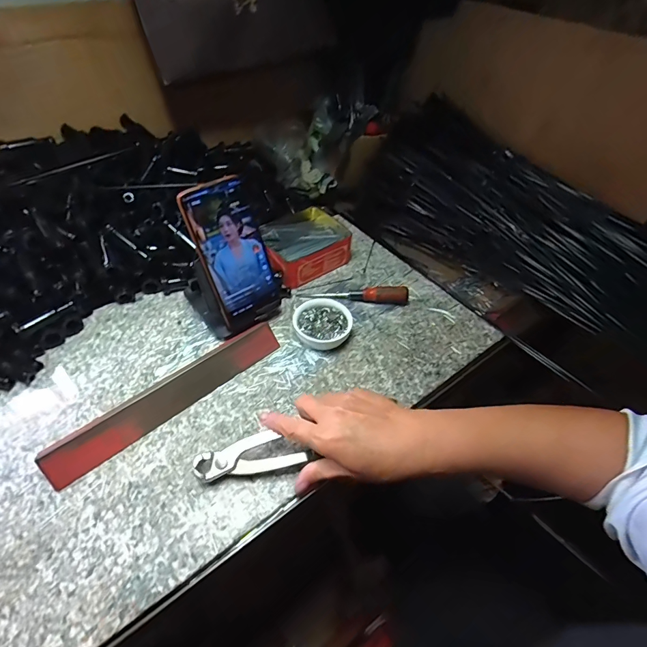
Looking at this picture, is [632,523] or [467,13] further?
[467,13]

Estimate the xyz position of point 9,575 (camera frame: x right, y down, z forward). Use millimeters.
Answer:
(-254, 205, 313)

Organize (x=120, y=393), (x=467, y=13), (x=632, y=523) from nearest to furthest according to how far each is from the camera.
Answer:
(x=632, y=523) < (x=120, y=393) < (x=467, y=13)

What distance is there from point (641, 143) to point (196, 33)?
670mm

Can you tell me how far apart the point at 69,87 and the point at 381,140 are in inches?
20.05

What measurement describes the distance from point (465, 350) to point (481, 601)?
0.28m

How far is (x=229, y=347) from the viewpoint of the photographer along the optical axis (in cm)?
46.1

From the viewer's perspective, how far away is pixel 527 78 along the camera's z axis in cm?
74.8

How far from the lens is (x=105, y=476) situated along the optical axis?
1.209 feet

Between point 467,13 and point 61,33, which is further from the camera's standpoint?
point 467,13

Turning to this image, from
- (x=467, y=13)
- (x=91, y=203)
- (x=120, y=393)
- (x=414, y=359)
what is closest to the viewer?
(x=120, y=393)

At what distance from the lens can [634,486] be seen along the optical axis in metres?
0.29

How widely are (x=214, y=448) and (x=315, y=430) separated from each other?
12.0 cm

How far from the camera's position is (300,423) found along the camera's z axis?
350 mm

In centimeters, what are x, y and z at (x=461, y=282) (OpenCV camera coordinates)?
(22.0, -6.5, 61.8)

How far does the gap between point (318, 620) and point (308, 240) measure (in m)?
0.82

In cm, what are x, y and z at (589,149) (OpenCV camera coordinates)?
(47.1, -30.9, 68.4)

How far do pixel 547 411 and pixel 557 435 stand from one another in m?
0.03

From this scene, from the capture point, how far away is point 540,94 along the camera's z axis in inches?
29.14

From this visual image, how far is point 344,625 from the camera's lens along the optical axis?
844 millimetres

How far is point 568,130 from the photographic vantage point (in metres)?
0.73

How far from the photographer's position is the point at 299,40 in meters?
0.70

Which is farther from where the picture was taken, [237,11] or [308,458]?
[237,11]
